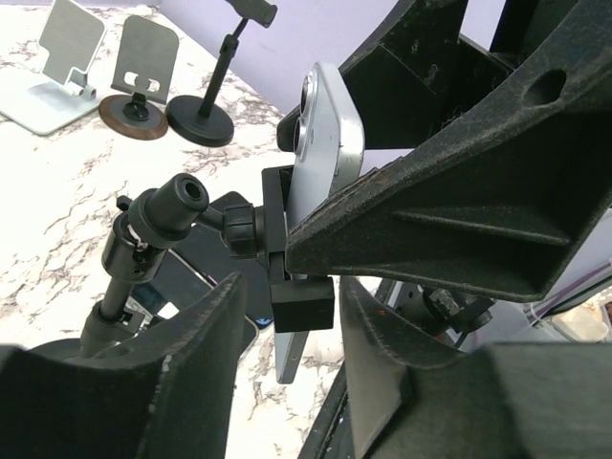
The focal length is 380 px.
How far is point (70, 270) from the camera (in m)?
0.366
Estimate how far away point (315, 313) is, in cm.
13.6
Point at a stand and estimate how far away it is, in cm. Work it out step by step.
Location: (45, 100)
Edge pixels: (21, 125), (101, 21)
Span in pixels = √((101 - 21)² + (125 - 21)²) = 131 px
Actual span ≈ 15.4 cm
Depth = focal length · actual span / span in pixels = 380 · 15.4 / 131 = 44.7 cm
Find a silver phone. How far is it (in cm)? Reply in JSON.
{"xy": [328, 138], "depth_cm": 11.4}
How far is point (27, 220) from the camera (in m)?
0.375
